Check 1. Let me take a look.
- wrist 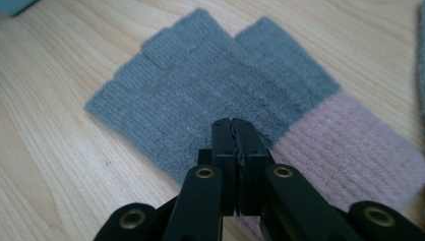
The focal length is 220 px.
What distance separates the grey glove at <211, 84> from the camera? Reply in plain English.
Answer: In this image, the depth of the grey glove at <211, 84> is roughly 112 mm.
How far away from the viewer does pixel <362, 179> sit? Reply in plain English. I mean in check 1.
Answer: The photo places pixel <362, 179> at a depth of 89 mm.
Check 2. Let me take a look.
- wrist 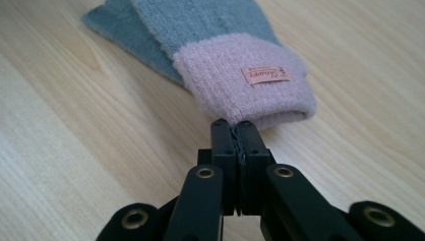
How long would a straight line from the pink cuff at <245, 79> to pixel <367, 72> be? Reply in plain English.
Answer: Measured in 3D, the distance from the pink cuff at <245, 79> to pixel <367, 72> is 158 mm.
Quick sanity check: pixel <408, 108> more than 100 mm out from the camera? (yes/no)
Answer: Yes
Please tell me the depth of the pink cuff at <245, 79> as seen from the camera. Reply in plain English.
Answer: From the viewpoint of this photo, the pink cuff at <245, 79> is 114 mm away.
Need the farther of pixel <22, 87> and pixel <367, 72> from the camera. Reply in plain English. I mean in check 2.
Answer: Of pixel <22, 87> and pixel <367, 72>, the one sitting further away is pixel <367, 72>.
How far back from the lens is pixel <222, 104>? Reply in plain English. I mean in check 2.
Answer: The range from the camera to pixel <222, 104> is 106 mm.
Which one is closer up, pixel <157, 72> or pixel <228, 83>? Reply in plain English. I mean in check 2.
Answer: When pixel <157, 72> and pixel <228, 83> are compared by distance to the camera, the closer is pixel <228, 83>.
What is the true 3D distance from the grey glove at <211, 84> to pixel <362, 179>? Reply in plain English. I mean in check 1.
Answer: The estimated distance from pixel <362, 179> to the grey glove at <211, 84> is 78 mm.
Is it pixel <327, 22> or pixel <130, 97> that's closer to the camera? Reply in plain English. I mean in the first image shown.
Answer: Of pixel <327, 22> and pixel <130, 97>, nearest the camera position is pixel <130, 97>.
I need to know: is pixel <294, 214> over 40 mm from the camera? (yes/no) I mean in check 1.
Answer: Yes
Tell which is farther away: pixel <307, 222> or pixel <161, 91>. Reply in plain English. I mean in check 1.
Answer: As for pixel <307, 222> and pixel <161, 91>, the farther away is pixel <161, 91>.
